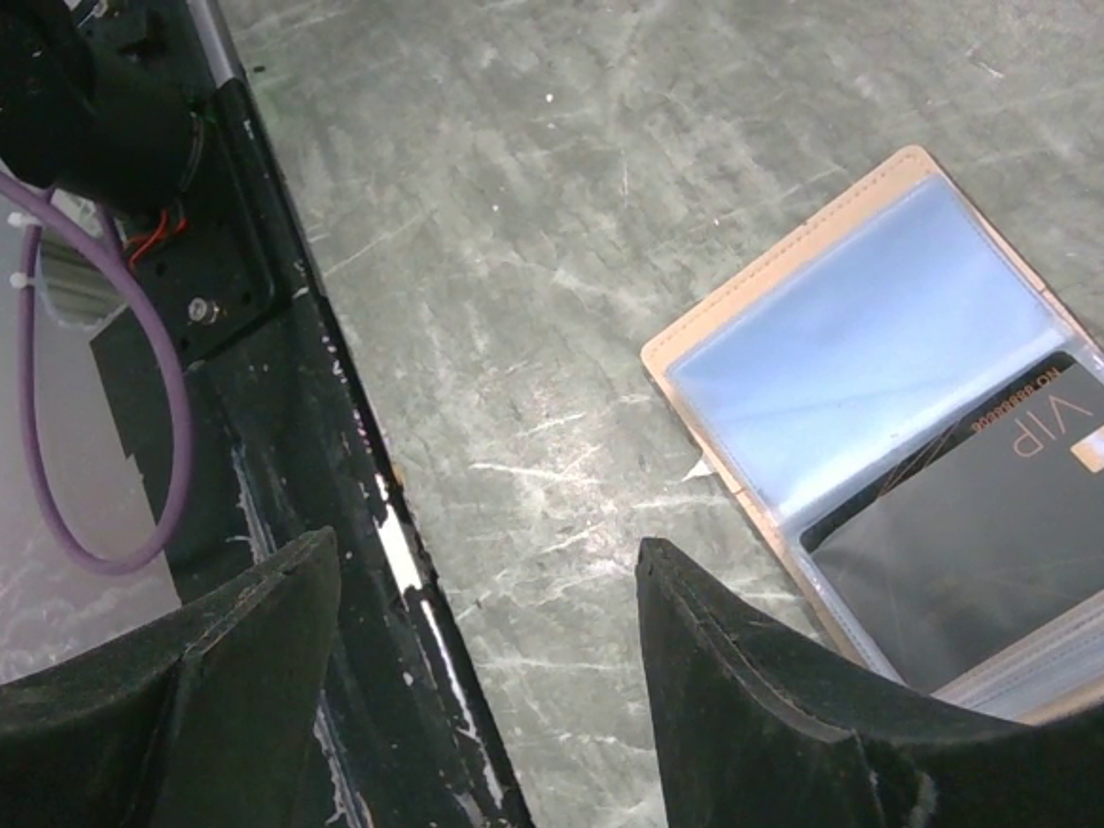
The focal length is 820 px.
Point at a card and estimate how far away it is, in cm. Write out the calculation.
Pixel: (1059, 497)
Edge pixels: (951, 430), (1073, 606)
Size in pixels = sqrt((1073 - 951)^2 + (606 - 430)^2) = 214 px
Physical size: about 5.3 cm
Distance from the camera = focal length * physical size / size in pixels = 820 * 5.3 / 214 = 20.3 cm
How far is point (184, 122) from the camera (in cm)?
35.6
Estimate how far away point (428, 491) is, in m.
0.318
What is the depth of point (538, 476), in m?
0.297
